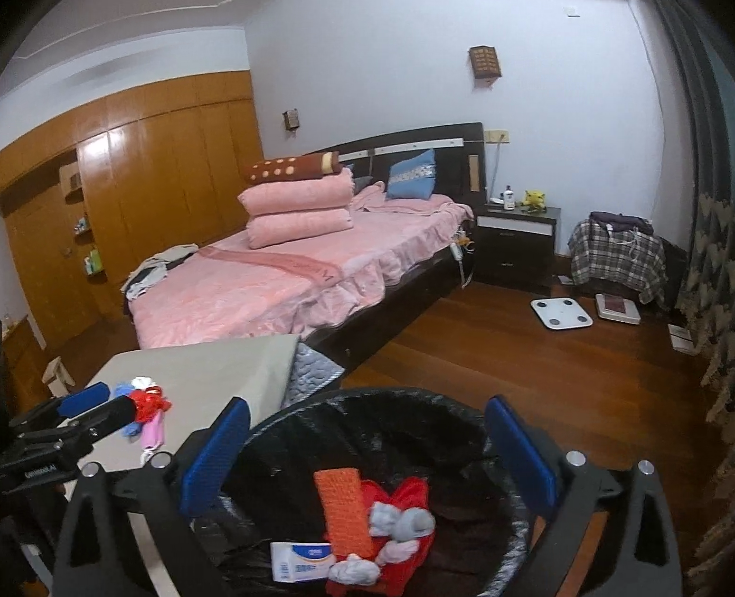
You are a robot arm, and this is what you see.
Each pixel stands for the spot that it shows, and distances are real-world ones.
- Quick check: how far is pixel (434,310) from pixel (363,76)?
- approximately 2.09 meters
- Quick check: how far is pixel (532,244) from pixel (312,464)?
- approximately 1.55 meters
- How far away does pixel (420,364) sit from the point where this was shot?
- approximately 1.17 meters
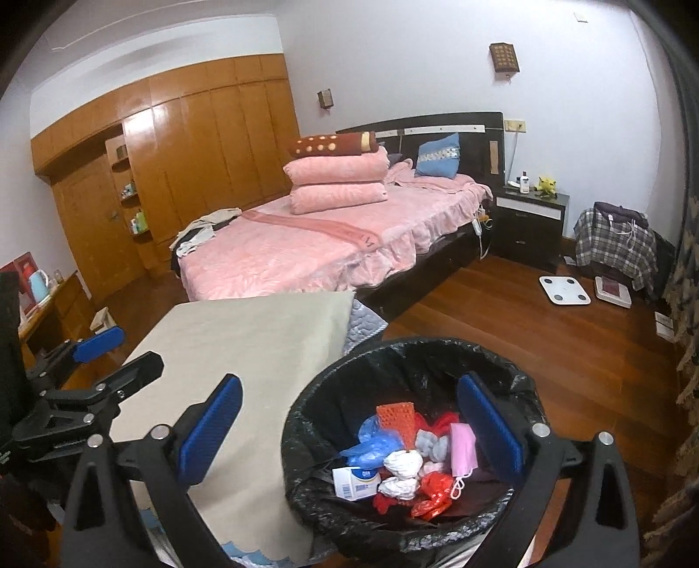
- Quick check: how far is pixel (404,226) from pixel (488,237)?
- approximately 0.83 meters
- Quick check: how far is pixel (208,153) from pixel (172,121)?
- approximately 0.68 meters
- How far away does pixel (356,117) sit from the point where this was shot?
- approximately 2.46 meters
